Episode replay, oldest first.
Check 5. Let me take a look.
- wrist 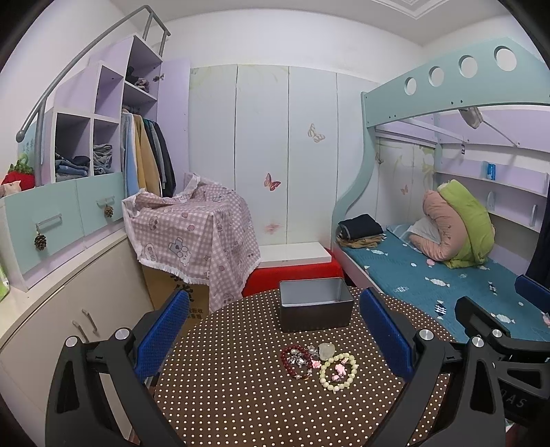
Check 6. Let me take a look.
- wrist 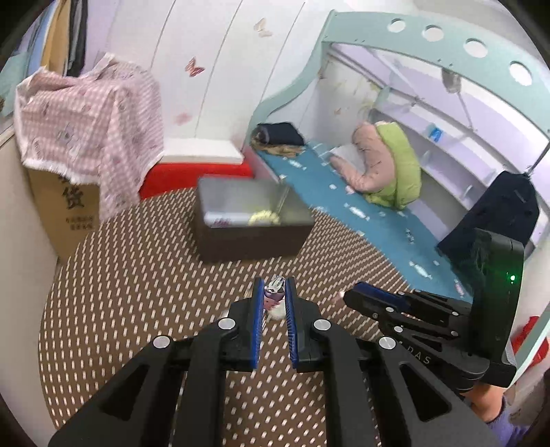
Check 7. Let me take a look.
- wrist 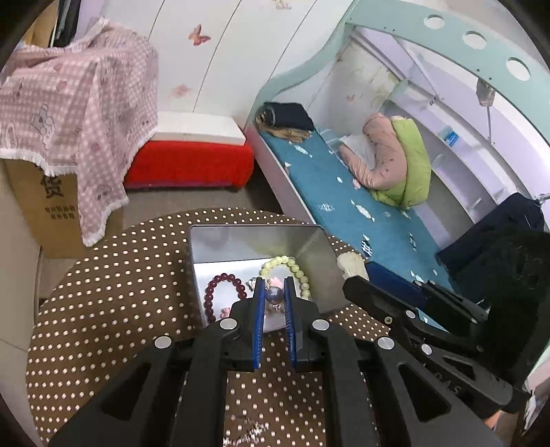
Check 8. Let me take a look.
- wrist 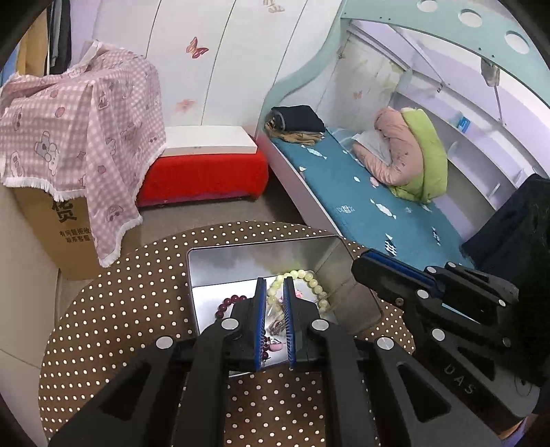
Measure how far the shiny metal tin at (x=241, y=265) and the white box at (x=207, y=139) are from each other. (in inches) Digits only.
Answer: 42.1
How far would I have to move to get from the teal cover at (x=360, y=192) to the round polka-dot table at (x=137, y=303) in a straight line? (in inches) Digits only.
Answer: 42.9
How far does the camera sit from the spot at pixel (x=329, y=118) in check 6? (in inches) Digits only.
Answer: 65.4
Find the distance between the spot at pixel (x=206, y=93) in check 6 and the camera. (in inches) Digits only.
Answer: 44.4
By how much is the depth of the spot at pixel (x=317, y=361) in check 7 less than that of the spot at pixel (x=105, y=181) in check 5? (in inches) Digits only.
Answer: 26.8
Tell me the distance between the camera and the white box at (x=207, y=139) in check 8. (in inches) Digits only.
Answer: 41.4
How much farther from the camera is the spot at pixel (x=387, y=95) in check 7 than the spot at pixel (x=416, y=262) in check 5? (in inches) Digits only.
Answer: 11.2
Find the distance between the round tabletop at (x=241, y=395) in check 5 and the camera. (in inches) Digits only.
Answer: 9.8
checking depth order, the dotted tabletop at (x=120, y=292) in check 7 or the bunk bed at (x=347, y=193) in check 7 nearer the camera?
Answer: dotted tabletop
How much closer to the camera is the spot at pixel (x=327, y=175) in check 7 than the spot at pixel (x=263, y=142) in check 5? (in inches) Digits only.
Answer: 13.4
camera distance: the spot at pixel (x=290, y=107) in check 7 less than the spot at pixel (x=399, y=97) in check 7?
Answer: yes
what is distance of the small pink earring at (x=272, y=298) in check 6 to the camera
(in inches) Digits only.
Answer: 5.1
